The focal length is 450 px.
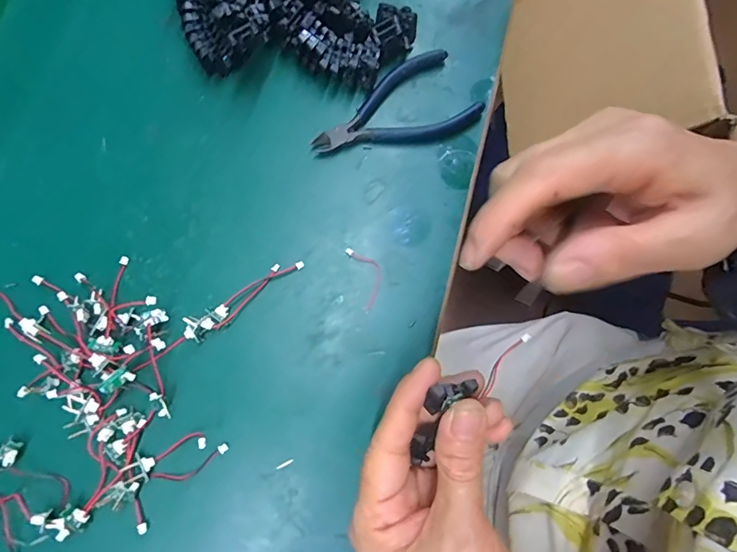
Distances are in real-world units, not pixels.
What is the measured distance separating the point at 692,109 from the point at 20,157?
497 millimetres

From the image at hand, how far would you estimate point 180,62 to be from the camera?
0.314 m

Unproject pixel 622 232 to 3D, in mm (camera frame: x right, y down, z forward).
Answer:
(98, -17, 172)

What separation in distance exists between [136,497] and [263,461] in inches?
2.74

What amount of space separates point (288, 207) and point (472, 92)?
0.161m

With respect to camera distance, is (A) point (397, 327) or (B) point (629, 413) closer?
(A) point (397, 327)

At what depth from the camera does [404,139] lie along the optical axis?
307 millimetres

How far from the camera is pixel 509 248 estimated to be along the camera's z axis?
0.673ft

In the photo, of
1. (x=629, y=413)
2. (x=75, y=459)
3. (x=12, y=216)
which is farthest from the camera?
(x=629, y=413)

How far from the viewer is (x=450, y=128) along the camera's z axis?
1.018 feet

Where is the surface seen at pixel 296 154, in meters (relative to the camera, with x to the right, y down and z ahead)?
(-0.048, -0.082, 0.302)

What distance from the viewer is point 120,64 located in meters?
0.315

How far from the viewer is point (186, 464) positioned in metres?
0.250

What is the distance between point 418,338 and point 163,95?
238 mm

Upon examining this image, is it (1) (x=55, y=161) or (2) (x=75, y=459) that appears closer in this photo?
(2) (x=75, y=459)

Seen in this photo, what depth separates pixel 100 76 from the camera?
1.019 ft

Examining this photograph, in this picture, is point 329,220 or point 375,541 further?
point 329,220

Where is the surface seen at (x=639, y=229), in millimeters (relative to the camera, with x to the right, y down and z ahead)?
(104, -18, 172)

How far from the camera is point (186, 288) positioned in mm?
274

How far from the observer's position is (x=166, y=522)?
243mm

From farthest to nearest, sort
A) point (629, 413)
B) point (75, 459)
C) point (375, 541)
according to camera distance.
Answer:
point (629, 413)
point (75, 459)
point (375, 541)

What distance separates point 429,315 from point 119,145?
0.233 meters

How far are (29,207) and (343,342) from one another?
21.9cm
